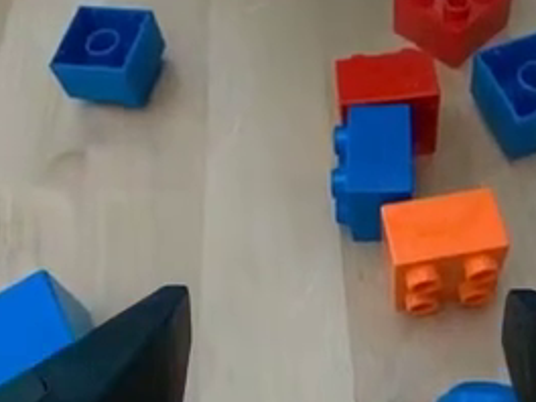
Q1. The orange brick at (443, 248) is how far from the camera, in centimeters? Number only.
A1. 17.7

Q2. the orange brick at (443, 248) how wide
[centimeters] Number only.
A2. 3.3

